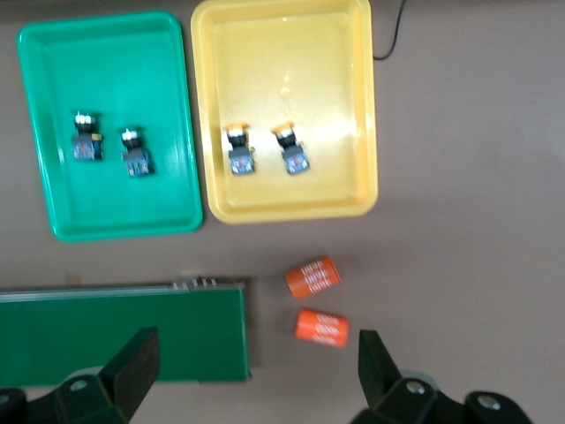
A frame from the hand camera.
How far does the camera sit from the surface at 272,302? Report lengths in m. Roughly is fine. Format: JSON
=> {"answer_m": 0.59}
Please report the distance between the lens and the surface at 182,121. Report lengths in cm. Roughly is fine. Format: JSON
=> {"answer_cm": 54}
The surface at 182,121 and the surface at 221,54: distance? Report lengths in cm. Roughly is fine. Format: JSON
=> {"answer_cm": 12}
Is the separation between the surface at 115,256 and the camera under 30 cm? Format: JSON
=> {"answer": false}
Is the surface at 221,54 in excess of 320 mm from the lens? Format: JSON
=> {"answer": true}
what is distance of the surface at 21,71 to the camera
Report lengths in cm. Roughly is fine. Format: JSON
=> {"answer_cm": 52}
